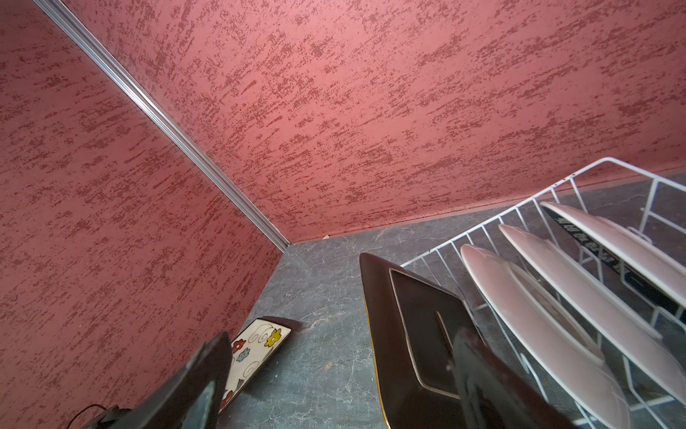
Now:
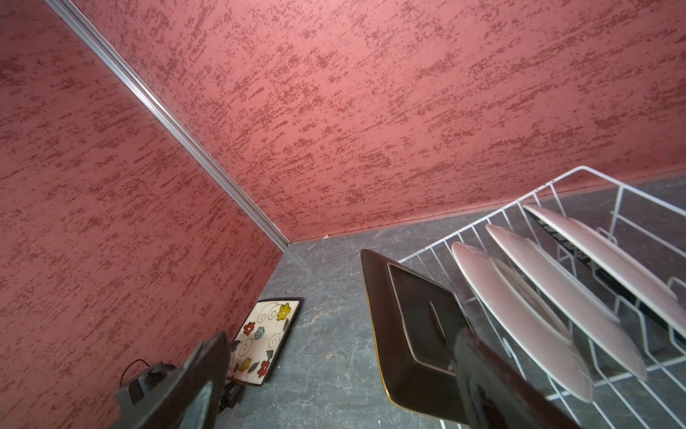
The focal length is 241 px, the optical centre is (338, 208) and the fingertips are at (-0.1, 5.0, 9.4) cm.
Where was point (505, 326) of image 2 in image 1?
[521, 338]
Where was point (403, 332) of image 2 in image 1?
[406, 349]
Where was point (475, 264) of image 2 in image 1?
[487, 267]
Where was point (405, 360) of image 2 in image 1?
[409, 382]
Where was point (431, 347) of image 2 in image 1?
[438, 367]
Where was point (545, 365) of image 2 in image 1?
[570, 386]
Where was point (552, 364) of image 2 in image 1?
[579, 385]
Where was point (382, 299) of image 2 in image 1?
[382, 309]
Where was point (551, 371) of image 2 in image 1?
[578, 393]
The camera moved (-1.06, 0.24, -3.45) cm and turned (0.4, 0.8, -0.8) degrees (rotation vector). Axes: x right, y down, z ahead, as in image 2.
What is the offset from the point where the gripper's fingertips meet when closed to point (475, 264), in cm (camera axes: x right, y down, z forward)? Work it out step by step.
Same point in image 1: (487, 267)
Lens distortion: small
Corrected for the turn = (487, 267) rotated by (-0.4, -0.8, 0.8) degrees = (482, 270)
Parallax in x = 482 - 475 = 7 px, too small to triangulate
Depth by eye ≈ 29.4 cm
Right of the camera ≈ 16.7 cm
Down from the camera ≈ 6.3 cm
From the fingertips = (right, down, depth) - fingertips = (16.7, 6.3, 29.4) - (-0.1, 5.0, 9.4) = (16.8, 1.3, 20.0) cm
Between the fingers? no
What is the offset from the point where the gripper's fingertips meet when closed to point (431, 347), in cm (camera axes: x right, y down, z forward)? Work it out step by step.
Same point in image 1: (438, 367)
Lens distortion: small
Corrected for the turn = (438, 367) rotated by (-0.4, -0.8, 0.8) degrees = (432, 370)
Parallax in y = 370 - 347 = 23 px
Pixels from centre = 370 - 208 = 162 px
Depth = (focal length · move down - pixels from centre · move ahead) / parallax = (241 · 0.24 - 162 · (-3.45)) / 23 = (57.84 - (-558.9)) / 23 = 616.74 / 23 = 26.8 cm
Right of the camera ≈ 10.3 cm
Down from the camera ≈ 14.4 cm
From the fingertips = (right, down, depth) - fingertips = (10.3, 14.4, 26.8) - (-0.1, 5.0, 9.4) = (10.4, 9.4, 17.4) cm
Between the fingers? no
